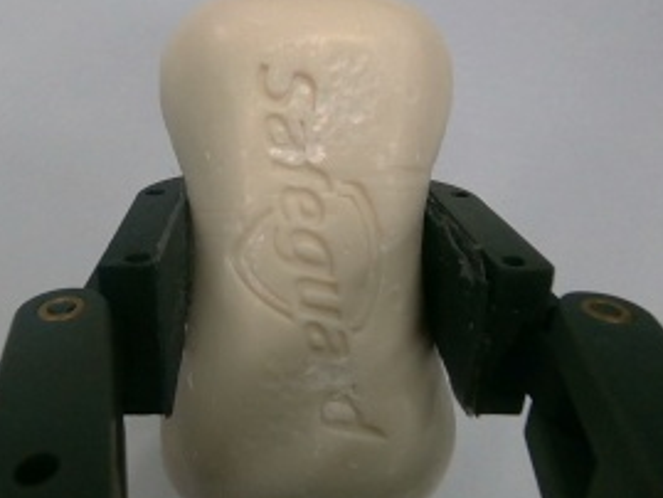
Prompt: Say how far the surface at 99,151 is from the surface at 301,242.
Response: About 11.5 centimeters.

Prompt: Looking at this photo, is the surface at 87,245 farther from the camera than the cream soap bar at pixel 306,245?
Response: Yes.

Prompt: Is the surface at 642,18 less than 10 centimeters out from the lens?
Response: No.

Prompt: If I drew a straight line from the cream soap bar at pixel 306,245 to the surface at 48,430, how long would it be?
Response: About 4.1 centimeters.

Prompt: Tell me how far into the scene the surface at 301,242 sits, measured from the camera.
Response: About 7.8 centimeters.

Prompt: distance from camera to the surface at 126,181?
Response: About 16.5 centimeters.

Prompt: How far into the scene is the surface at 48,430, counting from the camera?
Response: About 5.1 centimeters.

